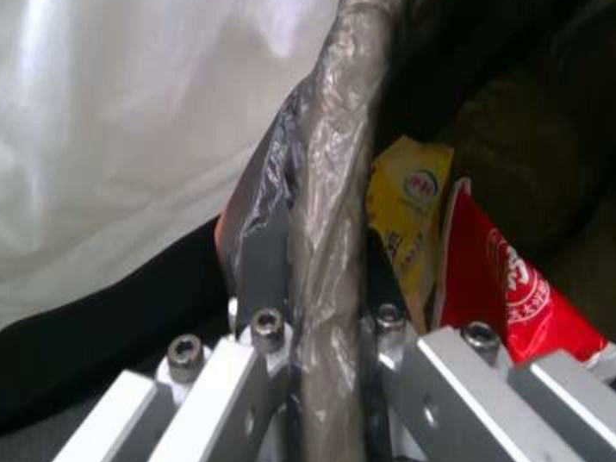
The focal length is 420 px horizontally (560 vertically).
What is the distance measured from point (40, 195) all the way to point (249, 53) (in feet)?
0.359

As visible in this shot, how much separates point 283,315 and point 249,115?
0.140m

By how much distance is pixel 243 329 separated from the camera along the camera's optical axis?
10.6cm

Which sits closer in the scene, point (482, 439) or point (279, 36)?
point (482, 439)

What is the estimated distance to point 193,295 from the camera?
353mm

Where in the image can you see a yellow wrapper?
[407,211]

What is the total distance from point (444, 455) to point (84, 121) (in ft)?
0.547

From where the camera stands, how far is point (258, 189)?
5.42 inches

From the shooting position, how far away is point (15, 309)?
22.9 centimetres

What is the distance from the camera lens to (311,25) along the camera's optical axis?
0.682 ft

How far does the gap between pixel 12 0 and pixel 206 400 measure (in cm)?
14.0

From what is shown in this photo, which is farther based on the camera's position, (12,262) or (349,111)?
(12,262)

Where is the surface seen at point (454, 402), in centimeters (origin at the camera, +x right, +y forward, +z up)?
(2.7, 8.4, -2.4)

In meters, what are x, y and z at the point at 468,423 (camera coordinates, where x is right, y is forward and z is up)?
(0.029, 0.081, -0.026)

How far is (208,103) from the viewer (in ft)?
0.681

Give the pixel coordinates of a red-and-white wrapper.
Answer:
[518, 289]

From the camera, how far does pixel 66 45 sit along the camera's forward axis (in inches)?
6.19

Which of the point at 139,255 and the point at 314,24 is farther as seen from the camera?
the point at 139,255

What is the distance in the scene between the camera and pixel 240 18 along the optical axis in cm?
19.2
